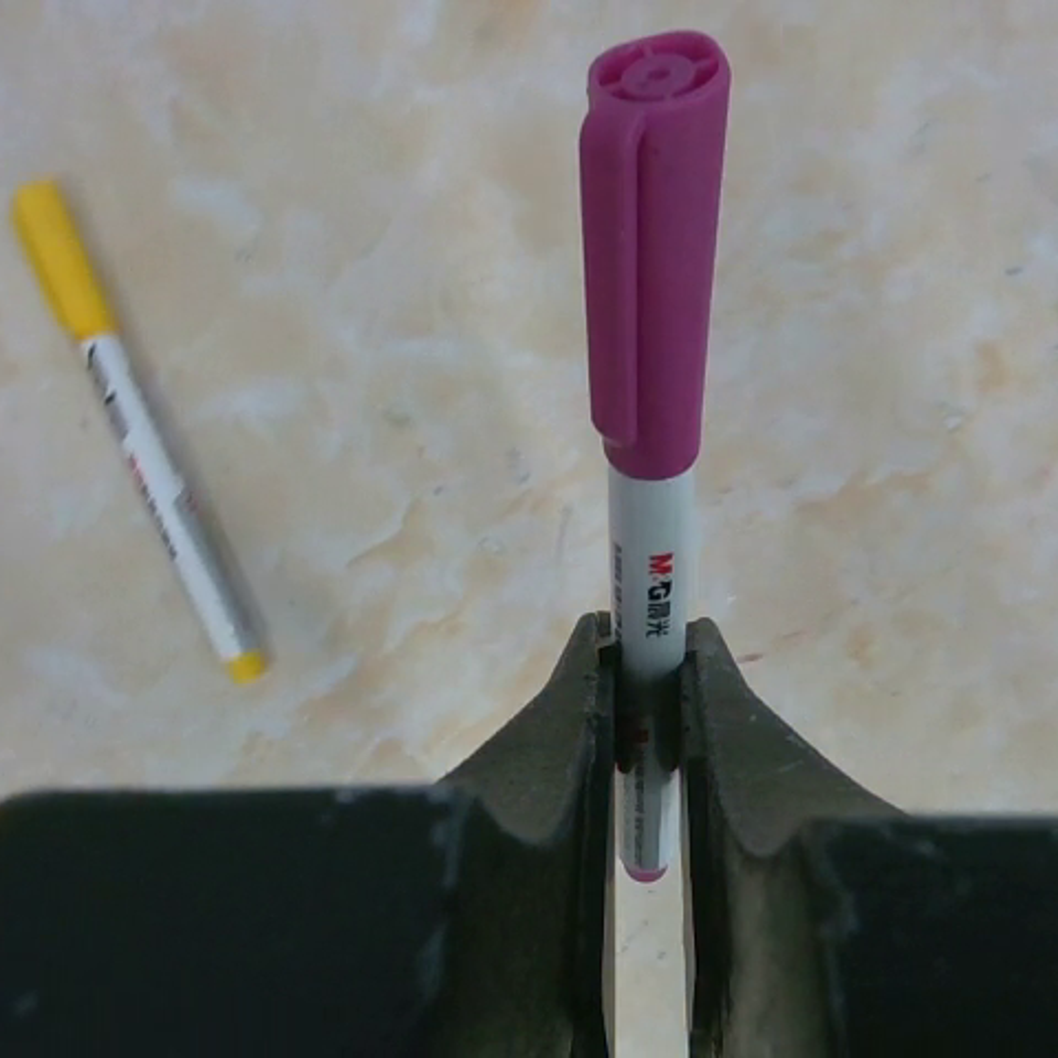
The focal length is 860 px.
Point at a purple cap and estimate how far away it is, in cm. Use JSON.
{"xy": [655, 122], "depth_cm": 6.7}
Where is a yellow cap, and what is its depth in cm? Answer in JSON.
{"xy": [45, 221], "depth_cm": 22.1}
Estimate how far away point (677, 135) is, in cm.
6.8
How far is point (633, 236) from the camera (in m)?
0.073
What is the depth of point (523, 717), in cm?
9.9
